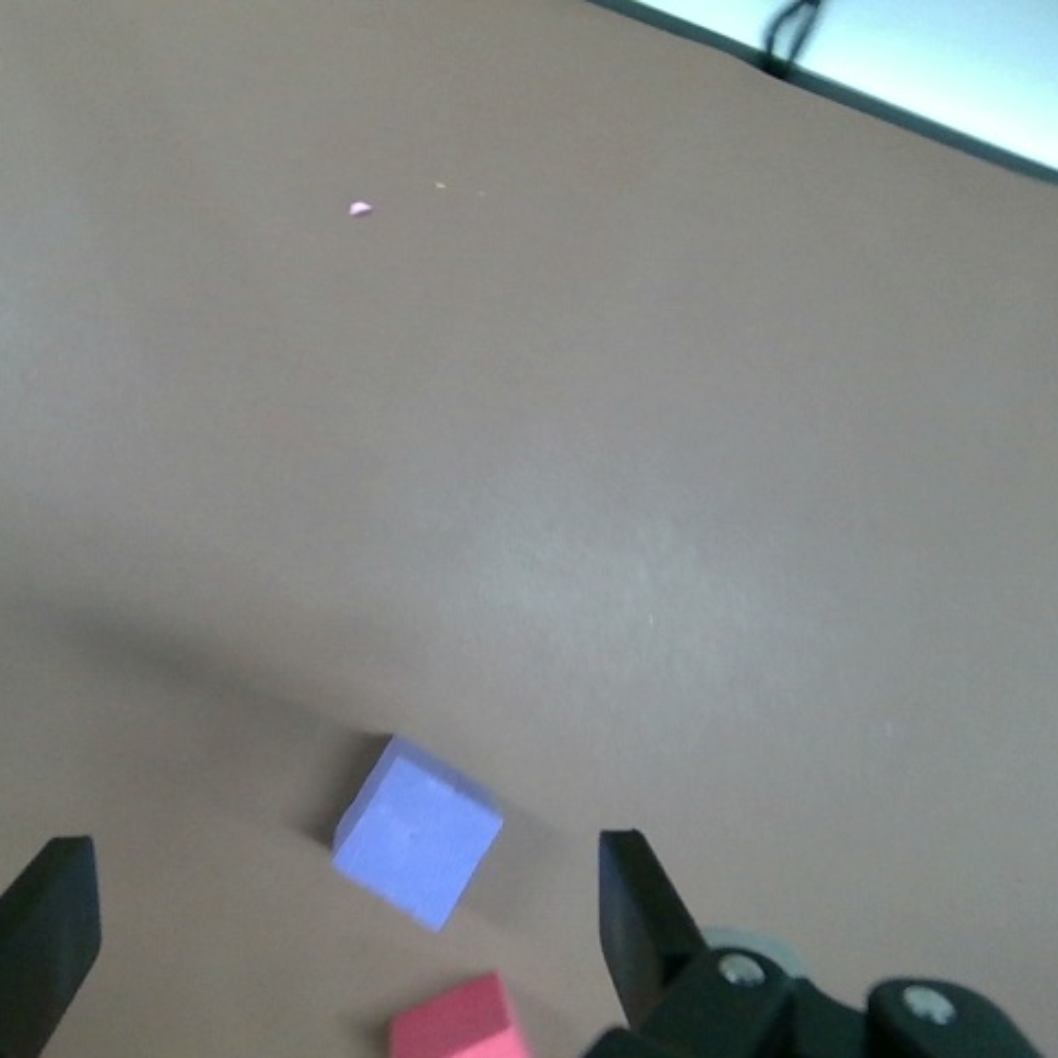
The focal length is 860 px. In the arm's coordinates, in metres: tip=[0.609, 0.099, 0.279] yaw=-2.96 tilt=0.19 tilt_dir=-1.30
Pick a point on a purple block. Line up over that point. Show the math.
Purple block: at (419, 829)
Spot straight below the gripper: (391, 686)
Gap right in the image ≈ 0.014 m
Gap up in the image ≈ -0.058 m
Image right, in the arm's axes = (cos(yaw), sin(yaw)) = (cos(-2.96), sin(-2.96)) = (-0.984, -0.181)
Image up, in the arm's axes = (-sin(yaw), cos(yaw)) = (0.181, -0.984)
Move = gap right × image right + gap up × image up = 0.014 × (-0.984, -0.181) + (-0.058) × (0.181, -0.984) = (-0.024, 0.055) m
Target = tip + move = (0.609, 0.099) + (-0.024, 0.055) = (0.585, 0.154) m
Distance to move = √((-0.024)² + 0.055²) = 0.060 m
Already lined up (within 0.02 m)? 0.060 ≥ 0.02, so no
